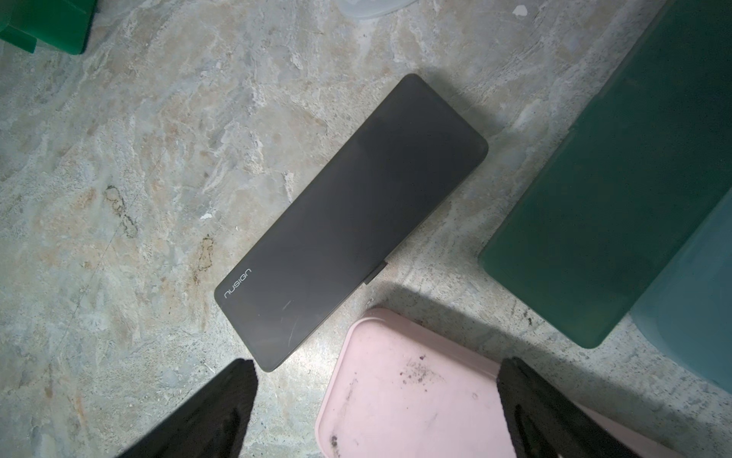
Does the camera see the black pencil case seen at (353, 221) at a greater distance than the table seen at (119, 158)? Answer yes or no. no
Does the camera see pixel (402, 279) at a greater distance than pixel (382, 338)? Answer yes or no. yes
Does the camera see pixel (355, 113) at a greater distance than the pink case seen at (416, 397)? Answer yes or no. yes
Does the camera see pixel (672, 169) at a greater distance than pixel (462, 73)? Answer yes or no. no
Report the depth value at pixel (551, 49). [centimetres] A rough figure will do. Just the number. 16
